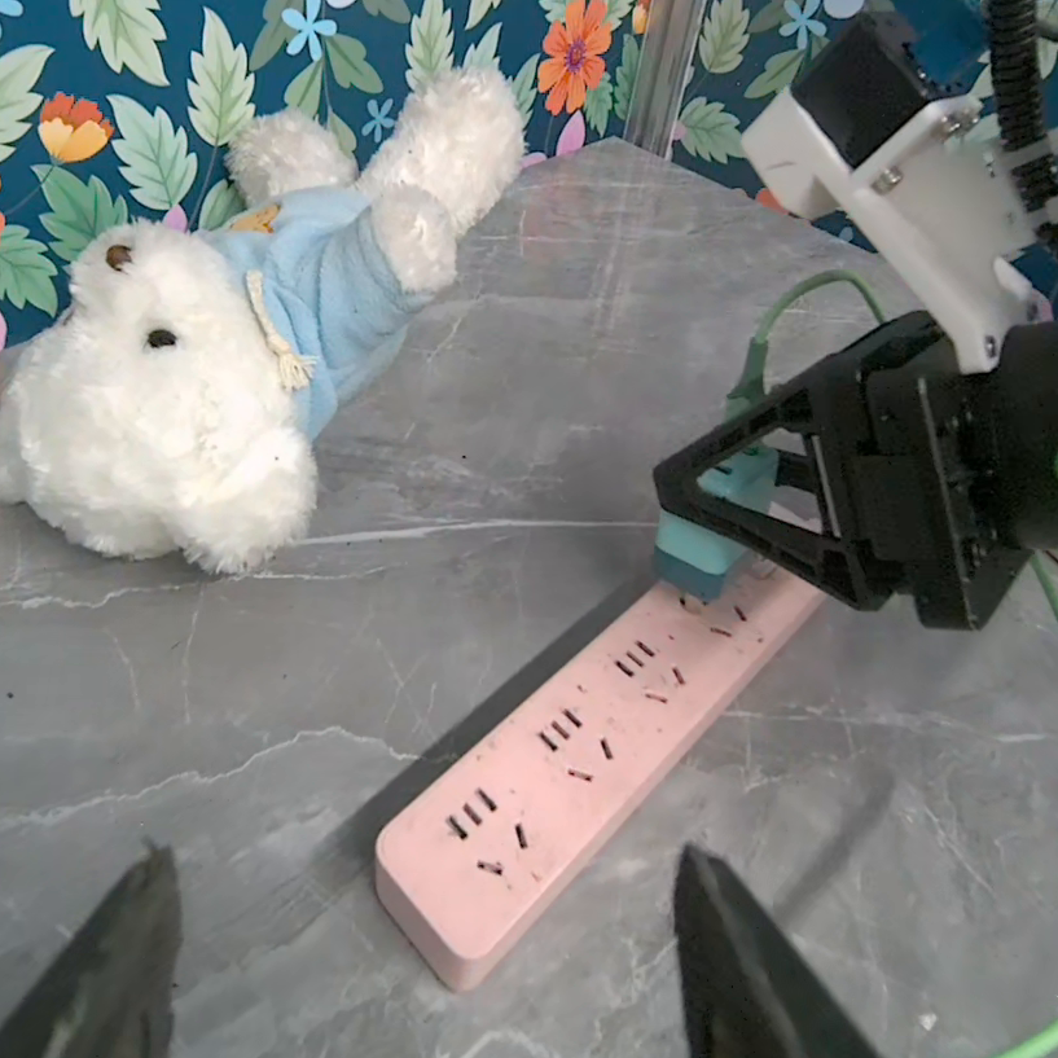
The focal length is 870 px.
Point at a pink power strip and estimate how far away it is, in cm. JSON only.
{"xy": [513, 821], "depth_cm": 26.8}
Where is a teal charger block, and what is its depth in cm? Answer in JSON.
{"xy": [703, 557], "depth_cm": 30.8}
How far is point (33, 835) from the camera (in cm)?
27.8
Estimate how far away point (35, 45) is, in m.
0.433
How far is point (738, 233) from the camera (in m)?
0.647
